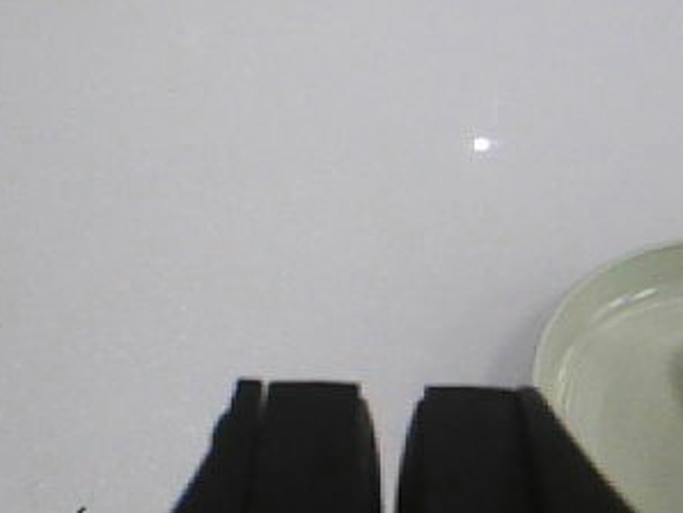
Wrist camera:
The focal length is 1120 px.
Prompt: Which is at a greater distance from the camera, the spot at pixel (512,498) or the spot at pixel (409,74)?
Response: the spot at pixel (409,74)

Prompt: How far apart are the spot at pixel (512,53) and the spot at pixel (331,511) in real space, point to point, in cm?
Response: 57.1 cm

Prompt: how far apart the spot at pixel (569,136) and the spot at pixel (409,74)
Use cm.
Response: 10.0 cm

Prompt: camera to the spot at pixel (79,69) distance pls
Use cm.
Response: 62.7 cm

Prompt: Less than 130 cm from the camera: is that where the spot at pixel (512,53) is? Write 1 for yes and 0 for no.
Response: 1

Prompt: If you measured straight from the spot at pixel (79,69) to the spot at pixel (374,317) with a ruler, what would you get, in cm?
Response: 25.2 cm

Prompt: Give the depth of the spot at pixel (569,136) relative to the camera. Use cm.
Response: 57.7 cm

